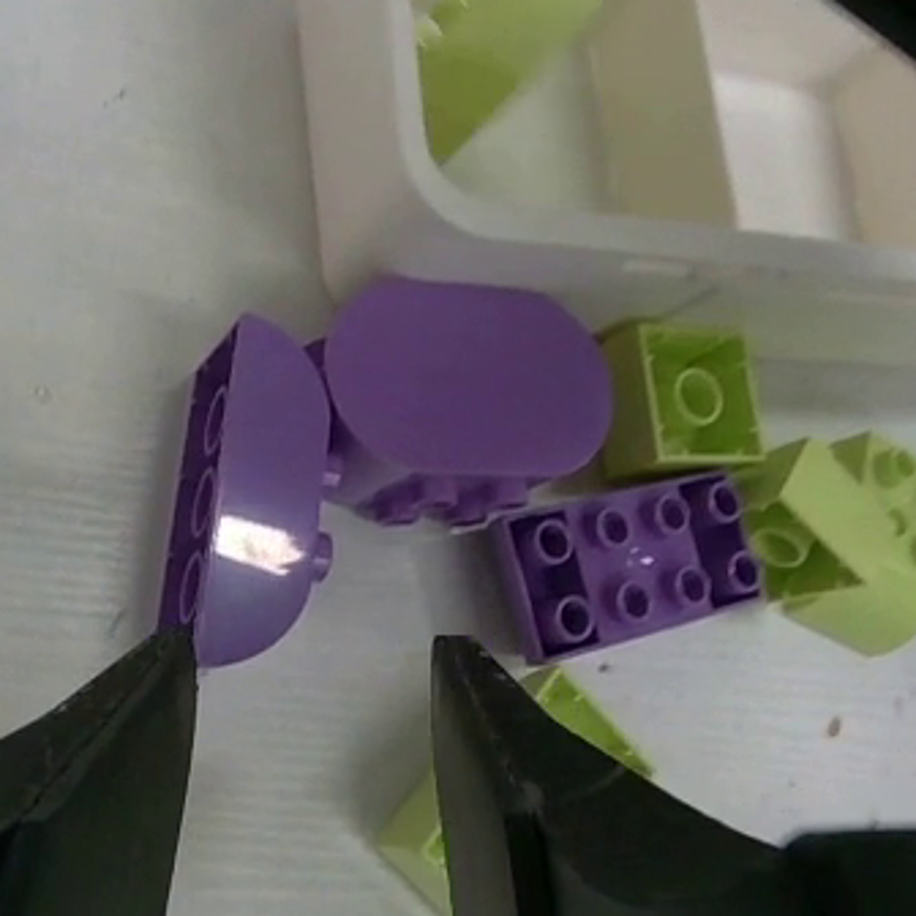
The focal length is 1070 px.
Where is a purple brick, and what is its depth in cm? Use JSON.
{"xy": [467, 391], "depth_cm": 20.6}
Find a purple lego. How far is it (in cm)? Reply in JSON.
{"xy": [249, 552], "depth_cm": 18.1}
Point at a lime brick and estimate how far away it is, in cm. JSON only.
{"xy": [680, 377], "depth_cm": 24.2}
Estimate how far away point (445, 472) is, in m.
0.20
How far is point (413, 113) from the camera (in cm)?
17.4
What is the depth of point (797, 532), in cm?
24.2
